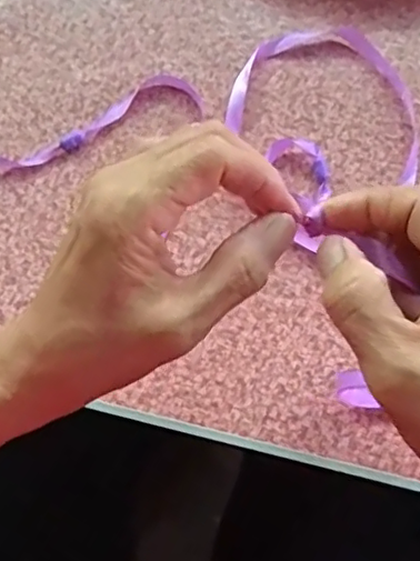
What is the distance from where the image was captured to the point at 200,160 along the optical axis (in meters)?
0.23

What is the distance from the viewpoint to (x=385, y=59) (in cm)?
41.8

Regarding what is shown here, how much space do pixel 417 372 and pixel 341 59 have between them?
0.906 ft

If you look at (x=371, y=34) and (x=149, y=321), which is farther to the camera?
(x=371, y=34)

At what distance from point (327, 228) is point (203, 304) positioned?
6.1 centimetres

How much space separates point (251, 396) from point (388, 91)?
0.726ft

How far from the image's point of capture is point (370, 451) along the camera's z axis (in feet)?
1.12

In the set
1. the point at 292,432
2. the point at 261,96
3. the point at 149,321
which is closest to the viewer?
the point at 149,321

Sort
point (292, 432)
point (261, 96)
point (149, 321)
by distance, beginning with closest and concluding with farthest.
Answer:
1. point (149, 321)
2. point (292, 432)
3. point (261, 96)

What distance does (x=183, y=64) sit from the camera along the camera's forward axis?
42.4 cm

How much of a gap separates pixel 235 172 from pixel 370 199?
5.3 centimetres

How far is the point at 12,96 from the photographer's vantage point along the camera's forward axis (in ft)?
1.38

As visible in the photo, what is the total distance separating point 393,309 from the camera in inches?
8.83

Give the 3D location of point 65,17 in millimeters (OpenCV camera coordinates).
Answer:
(-101, -184, 438)

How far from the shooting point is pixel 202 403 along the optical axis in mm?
353

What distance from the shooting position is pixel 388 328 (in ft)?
0.72

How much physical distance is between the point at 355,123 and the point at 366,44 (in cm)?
6.4

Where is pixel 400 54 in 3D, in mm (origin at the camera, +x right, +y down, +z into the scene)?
(131, -155, 418)

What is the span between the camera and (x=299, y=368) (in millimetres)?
356

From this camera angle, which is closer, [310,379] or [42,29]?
[310,379]

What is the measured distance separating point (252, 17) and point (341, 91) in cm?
8.5

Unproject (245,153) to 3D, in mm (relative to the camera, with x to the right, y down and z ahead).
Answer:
(13, -48, 237)

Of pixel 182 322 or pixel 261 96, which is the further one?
pixel 261 96
